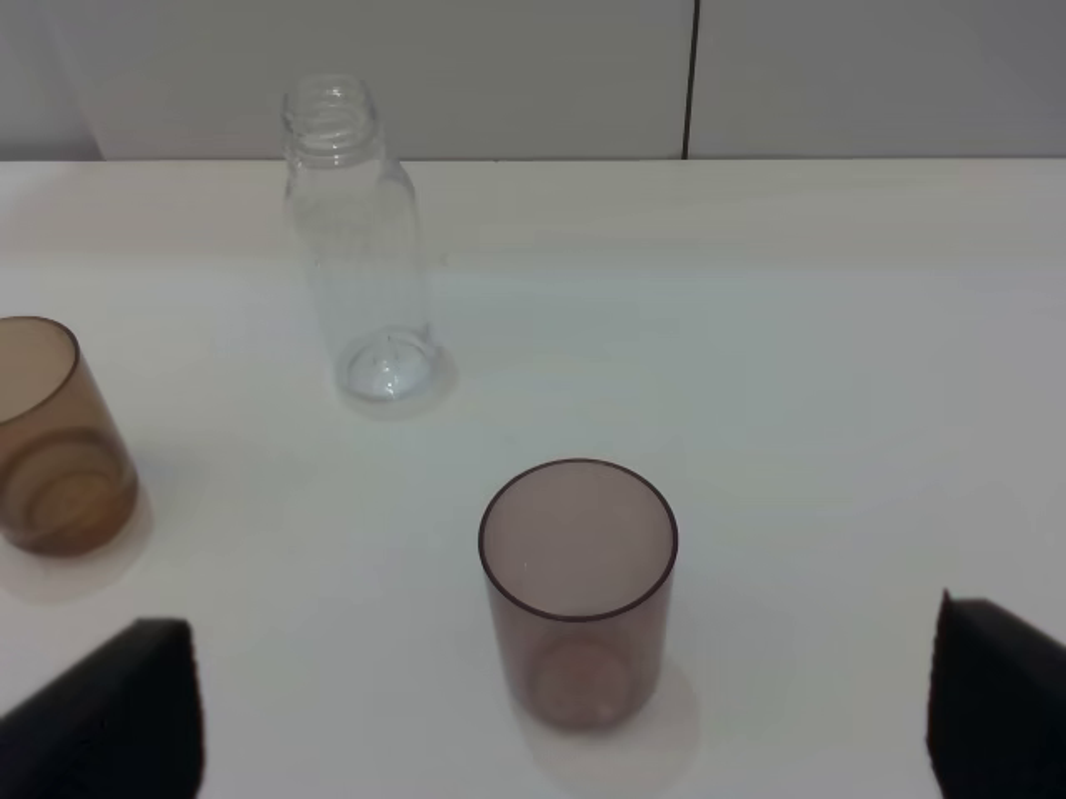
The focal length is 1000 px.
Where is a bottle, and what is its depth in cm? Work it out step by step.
Location: (350, 195)
Edge pixels: (307, 252), (417, 220)
Size in pixels = √((417 − 307)² + (252 − 220)²) = 115 px
True size ≈ 5.2 cm
Distance from the camera = focal length × true size / size in pixels = 1000 × 5.2 / 115 = 45.2 cm
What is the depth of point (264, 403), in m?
0.520
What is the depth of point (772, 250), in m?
0.592
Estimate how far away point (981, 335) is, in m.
0.533
